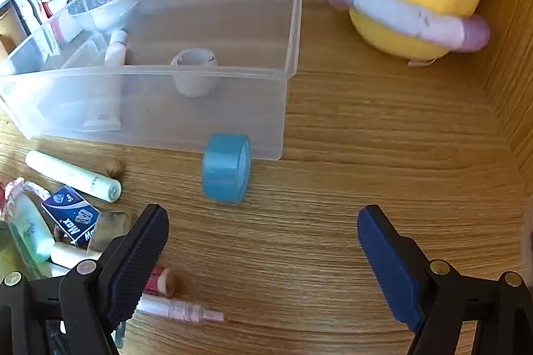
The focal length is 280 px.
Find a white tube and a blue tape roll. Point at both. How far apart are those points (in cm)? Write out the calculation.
White tube: at (101, 186), depth ~ 16.0 cm
Blue tape roll: at (226, 157), depth ~ 14.3 cm
Offset across the image ~ 8.8 cm
Depth offset = 16.0 - 14.3 = 1.7 cm
Total distance = sqrt(offset across the image**2 + depth offset**2) = sqrt(8.8**2 + 1.7**2) = 9.0 cm
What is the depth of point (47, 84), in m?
0.152
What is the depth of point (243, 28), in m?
0.274
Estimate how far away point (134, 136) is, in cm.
18.8
